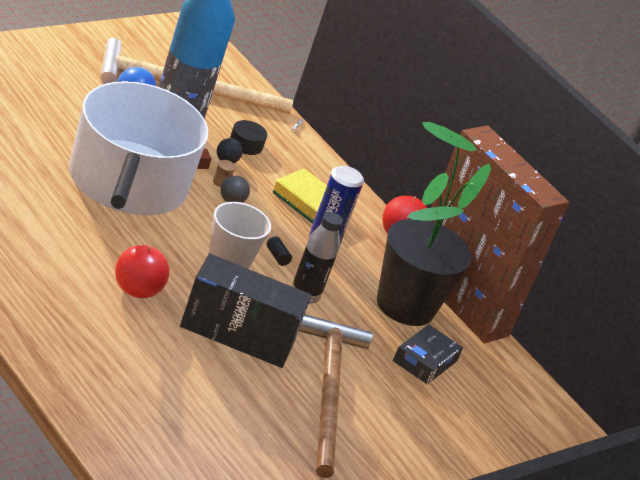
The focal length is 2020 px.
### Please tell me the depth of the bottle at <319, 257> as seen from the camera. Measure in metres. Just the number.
3.04

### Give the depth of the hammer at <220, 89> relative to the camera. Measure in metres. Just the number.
3.47

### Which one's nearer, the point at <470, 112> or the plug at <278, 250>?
plug at <278, 250>

